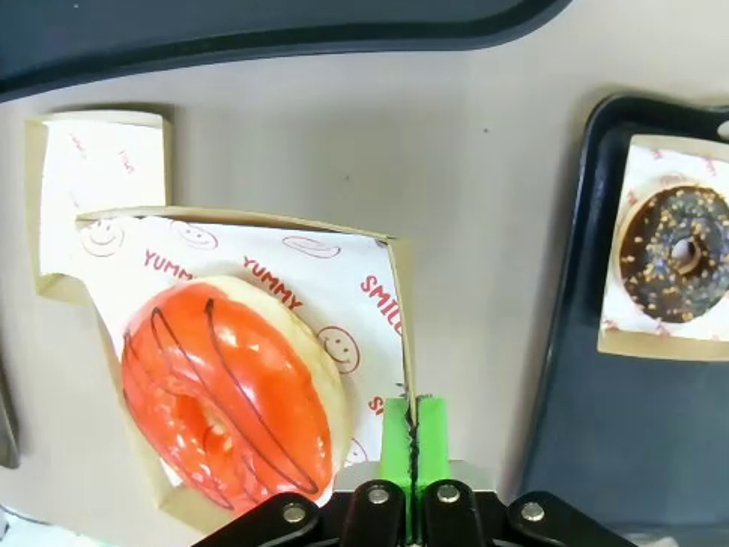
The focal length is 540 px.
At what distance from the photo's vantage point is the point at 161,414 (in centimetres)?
16.8

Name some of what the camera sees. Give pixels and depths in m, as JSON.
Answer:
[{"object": "boxed chocolate donut", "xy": [681, 250], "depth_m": 0.308}]

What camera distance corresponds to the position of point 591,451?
1.301 ft

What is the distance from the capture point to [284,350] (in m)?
0.143

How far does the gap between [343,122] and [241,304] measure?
0.228 metres

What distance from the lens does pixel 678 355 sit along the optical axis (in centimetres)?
33.2

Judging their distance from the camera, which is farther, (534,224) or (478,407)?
(478,407)

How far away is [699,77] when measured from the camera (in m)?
0.308

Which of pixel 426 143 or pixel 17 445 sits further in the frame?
pixel 17 445

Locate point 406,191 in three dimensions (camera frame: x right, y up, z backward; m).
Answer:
(0.028, 0.055, -0.360)

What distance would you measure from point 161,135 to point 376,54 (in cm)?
15.9

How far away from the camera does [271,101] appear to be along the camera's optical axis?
13.89 inches

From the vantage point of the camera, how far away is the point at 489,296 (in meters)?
0.375

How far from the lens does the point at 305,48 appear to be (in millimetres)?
331

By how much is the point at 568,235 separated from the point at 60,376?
17.60 inches

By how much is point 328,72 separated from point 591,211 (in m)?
0.195

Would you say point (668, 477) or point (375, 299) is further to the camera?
point (668, 477)

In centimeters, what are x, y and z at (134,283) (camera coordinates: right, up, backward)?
(-7.8, -0.3, -17.5)
